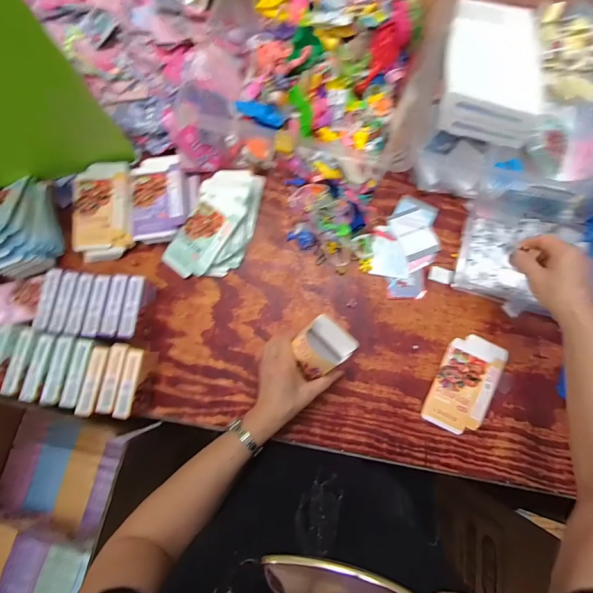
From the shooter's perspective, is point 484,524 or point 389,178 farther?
point 484,524

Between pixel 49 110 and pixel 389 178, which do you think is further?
pixel 49 110

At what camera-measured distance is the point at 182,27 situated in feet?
2.162

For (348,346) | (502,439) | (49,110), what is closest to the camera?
(348,346)

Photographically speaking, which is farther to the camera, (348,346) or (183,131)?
(183,131)

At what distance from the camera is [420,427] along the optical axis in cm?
55.3

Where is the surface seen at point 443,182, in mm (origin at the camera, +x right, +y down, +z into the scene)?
(250, -193, 613)

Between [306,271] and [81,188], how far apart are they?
0.409m

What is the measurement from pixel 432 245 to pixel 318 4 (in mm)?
478

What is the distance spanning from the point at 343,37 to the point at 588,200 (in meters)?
0.501

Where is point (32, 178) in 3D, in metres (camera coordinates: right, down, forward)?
(-0.450, -0.201, 0.616)

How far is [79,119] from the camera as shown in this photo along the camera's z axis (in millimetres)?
955

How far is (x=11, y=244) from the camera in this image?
1.875 feet

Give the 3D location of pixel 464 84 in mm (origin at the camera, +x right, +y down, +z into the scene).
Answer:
(337, -424, 723)

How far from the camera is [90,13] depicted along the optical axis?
0.657 meters

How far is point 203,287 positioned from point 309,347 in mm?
236

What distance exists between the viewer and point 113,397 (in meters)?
0.510

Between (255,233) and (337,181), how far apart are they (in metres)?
0.166

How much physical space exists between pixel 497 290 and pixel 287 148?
1.375 ft

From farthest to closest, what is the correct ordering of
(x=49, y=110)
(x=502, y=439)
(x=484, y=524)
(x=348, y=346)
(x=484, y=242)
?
(x=49, y=110)
(x=484, y=524)
(x=484, y=242)
(x=502, y=439)
(x=348, y=346)

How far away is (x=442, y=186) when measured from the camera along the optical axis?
617 mm

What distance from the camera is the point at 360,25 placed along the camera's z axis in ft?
2.098

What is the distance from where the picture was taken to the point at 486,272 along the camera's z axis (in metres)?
0.584
